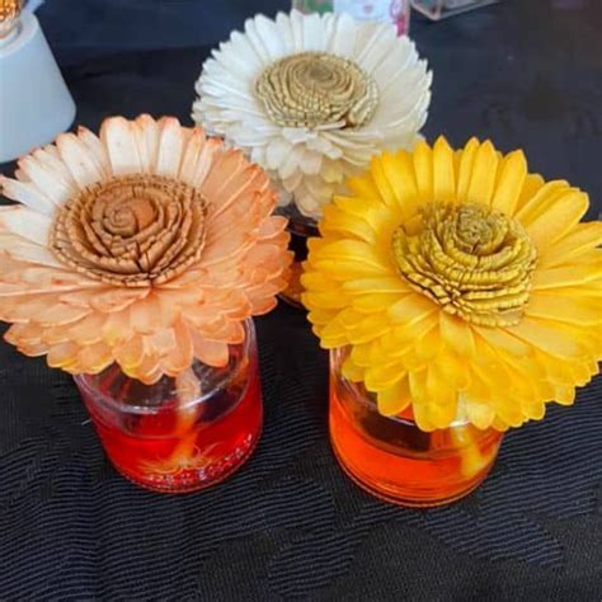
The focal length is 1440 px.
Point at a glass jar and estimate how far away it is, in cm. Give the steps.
Position in the image: (179, 421)
Edge pixels: (99, 436), (262, 405)
Size in pixels = √((262 − 99)² + (436 − 405)²) = 166 px
Actual size ≈ 5.3 cm
Depth = focal length × actual size / size in pixels = 1440 × 5.3 / 166 = 46.0 cm
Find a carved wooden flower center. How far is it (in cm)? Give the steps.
Position in the image: (131, 230)
Edge pixels: (51, 240), (203, 221)
Size in pixels = √((203 − 51)² + (240 − 221)²) = 153 px
Actual size ≈ 4.4 cm
Depth = focal length × actual size / size in pixels = 1440 × 4.4 / 153 = 41.4 cm
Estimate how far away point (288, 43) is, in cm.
50.1
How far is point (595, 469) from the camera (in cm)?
47.9
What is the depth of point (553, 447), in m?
0.485
